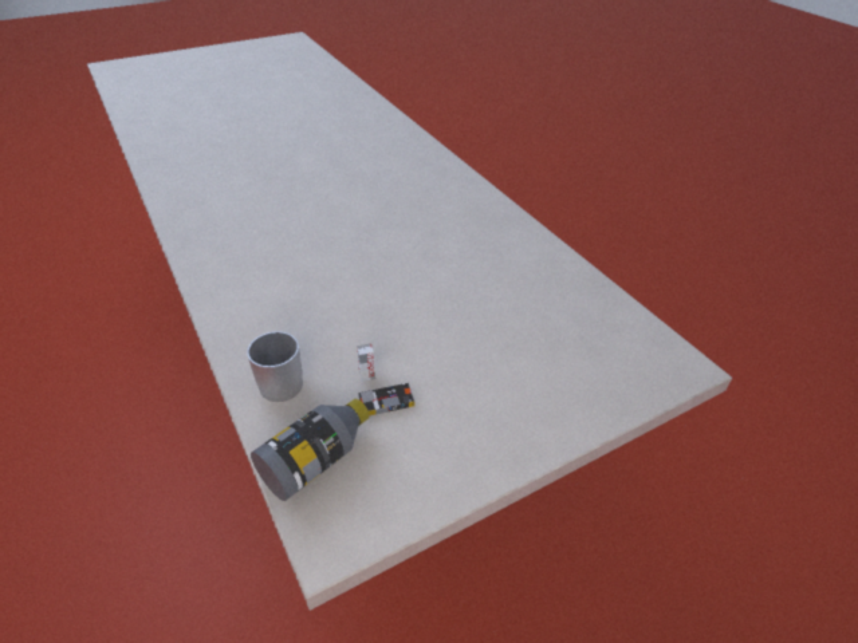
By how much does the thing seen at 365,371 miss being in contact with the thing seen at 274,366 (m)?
0.07

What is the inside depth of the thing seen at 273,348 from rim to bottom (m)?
0.06

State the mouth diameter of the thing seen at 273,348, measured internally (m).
0.06

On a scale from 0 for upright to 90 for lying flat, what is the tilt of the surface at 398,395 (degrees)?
90

